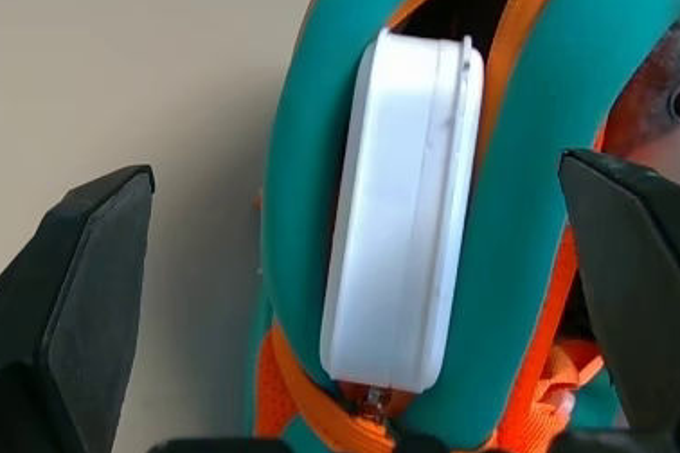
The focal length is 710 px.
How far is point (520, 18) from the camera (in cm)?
16.0
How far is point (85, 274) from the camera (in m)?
0.091
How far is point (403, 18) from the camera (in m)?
0.178
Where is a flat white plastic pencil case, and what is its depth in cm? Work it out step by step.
Location: (398, 207)
Edge pixels: (339, 206), (463, 223)
Span in pixels = sqrt((463 - 339)^2 + (223 - 206)^2) = 125 px
Real span ≈ 2.9 cm
Depth = focal length * real span / span in pixels = 710 * 2.9 / 125 = 16.5 cm
